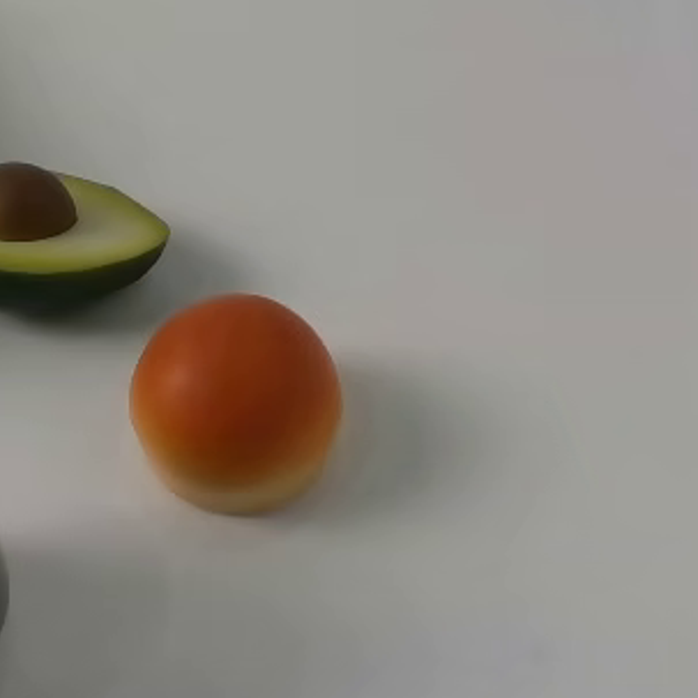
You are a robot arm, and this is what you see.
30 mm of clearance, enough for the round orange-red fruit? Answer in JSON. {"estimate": false}
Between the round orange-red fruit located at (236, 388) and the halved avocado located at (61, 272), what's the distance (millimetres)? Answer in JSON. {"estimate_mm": 91}
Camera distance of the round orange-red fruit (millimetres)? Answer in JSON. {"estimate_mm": 414}
